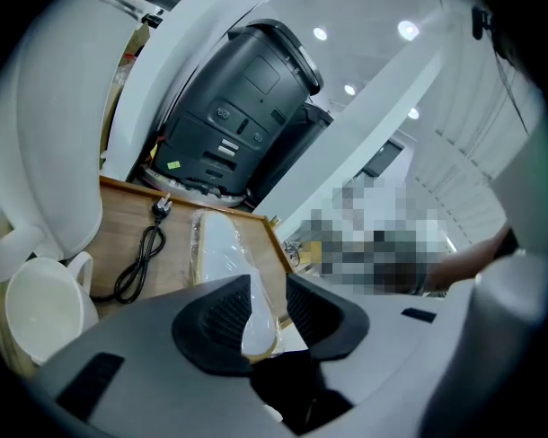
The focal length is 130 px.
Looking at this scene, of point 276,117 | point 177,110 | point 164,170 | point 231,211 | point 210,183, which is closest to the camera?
point 231,211

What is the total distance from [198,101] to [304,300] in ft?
2.403

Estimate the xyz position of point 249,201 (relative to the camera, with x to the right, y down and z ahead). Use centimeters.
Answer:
(-21.0, -14.9, 112.9)

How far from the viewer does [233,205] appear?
95.0 cm

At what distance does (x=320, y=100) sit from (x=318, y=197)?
5.698 meters

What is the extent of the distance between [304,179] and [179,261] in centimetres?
68.8

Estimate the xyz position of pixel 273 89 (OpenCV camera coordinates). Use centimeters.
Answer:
(0.3, -62.2, 49.2)

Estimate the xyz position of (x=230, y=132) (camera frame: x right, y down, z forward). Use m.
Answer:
(-0.211, -0.423, 0.570)

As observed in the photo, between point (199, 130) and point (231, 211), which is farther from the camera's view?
point (199, 130)

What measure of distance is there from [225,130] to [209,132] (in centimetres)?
7.4

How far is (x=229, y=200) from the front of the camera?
0.886m

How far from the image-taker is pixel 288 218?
0.759 meters

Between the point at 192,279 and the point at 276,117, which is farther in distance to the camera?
the point at 276,117

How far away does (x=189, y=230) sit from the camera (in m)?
0.238

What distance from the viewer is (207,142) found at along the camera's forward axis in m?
0.555

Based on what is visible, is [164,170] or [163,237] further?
[164,170]

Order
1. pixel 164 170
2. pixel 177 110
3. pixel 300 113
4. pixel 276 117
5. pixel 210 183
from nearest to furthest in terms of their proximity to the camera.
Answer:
1. pixel 177 110
2. pixel 164 170
3. pixel 276 117
4. pixel 210 183
5. pixel 300 113

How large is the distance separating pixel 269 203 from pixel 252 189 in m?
0.363

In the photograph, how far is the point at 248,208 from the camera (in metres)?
1.138

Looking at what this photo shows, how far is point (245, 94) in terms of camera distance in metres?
0.463

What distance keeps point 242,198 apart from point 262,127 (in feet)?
1.801

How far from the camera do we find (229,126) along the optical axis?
0.545m

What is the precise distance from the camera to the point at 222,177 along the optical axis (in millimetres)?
744
